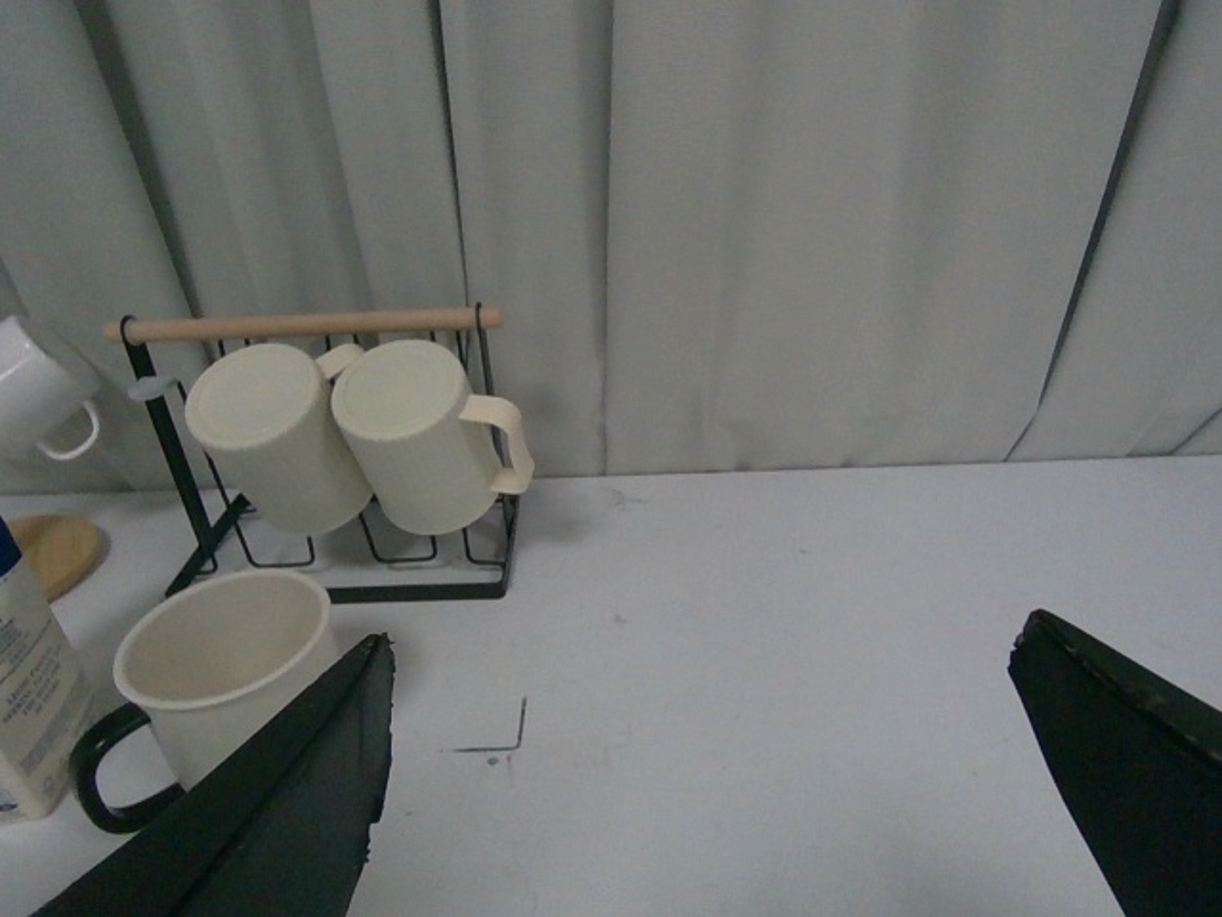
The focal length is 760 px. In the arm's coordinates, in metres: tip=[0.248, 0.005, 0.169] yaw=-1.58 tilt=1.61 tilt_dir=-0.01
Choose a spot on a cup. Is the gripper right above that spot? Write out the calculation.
Cup: at (231, 648)
Spot straight below the gripper: below the picture
Gap right in the picture ≈ -0.218 m
Gap up in the picture ≈ 0.234 m
Picture right, in the arm's axes = (cos(yaw), sin(yaw)) = (cos(-1.58), sin(-1.58)) = (-0.009, -1.000)
Picture up, in the arm's axes = (-sin(yaw), cos(yaw)) = (1.000, -0.009)
Move = gap right × picture right + gap up × picture up = -0.218 × (-0.009, -1.000) + 0.234 × (1.000, -0.009) = (0.236, 0.216) m
Goal = tip + move = (0.248, 0.005) + (0.236, 0.216) = (0.484, 0.221) m
Length of the move = √(0.236² + 0.216²) = 0.320 m
Lined up (within 0.02 m)? 0.320 ≥ 0.02, so no
